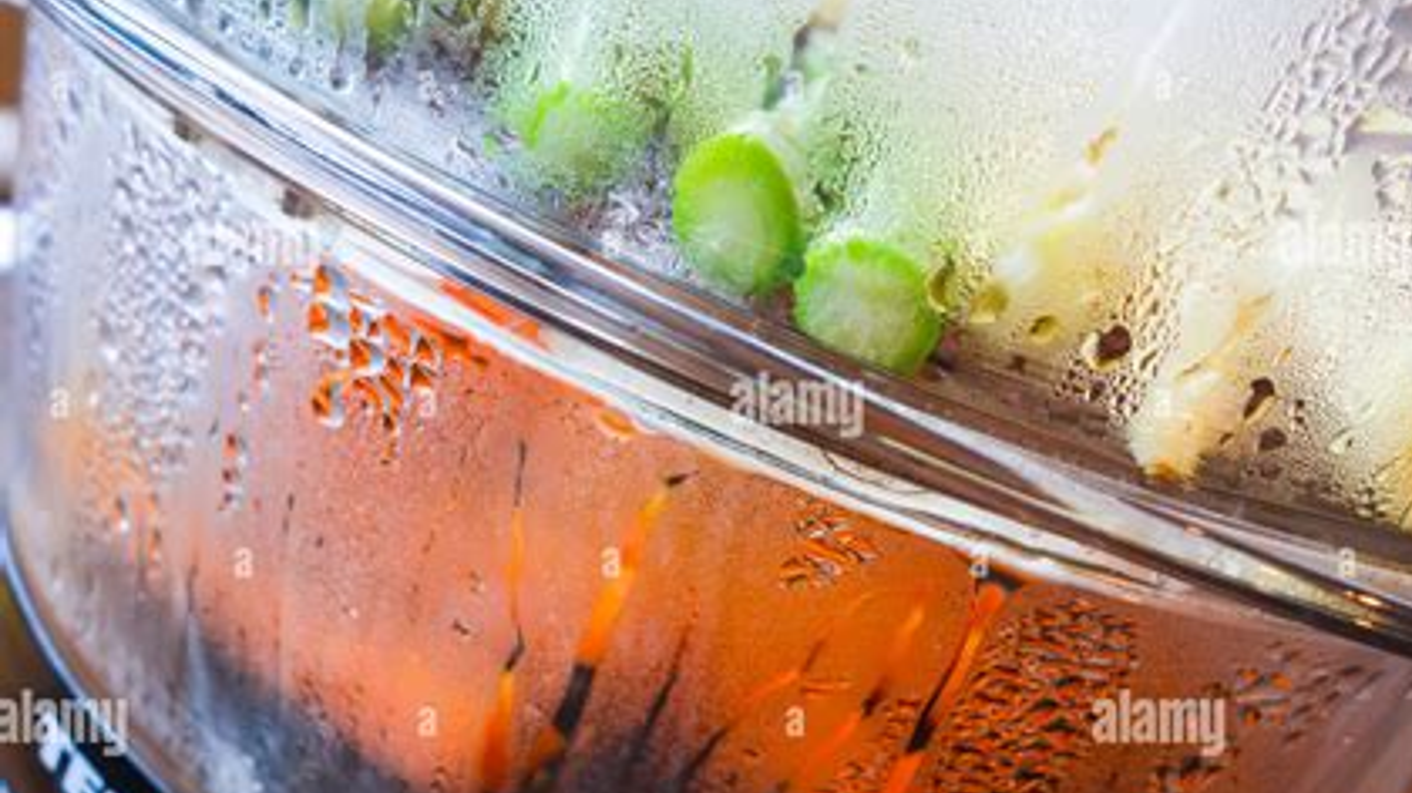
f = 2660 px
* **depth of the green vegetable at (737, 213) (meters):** 0.355
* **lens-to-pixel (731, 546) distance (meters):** 0.370
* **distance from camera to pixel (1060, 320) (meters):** 0.363
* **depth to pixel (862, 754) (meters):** 0.385
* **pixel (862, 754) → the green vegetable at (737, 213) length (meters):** 0.083
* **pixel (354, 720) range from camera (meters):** 0.397
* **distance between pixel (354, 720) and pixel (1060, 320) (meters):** 0.122
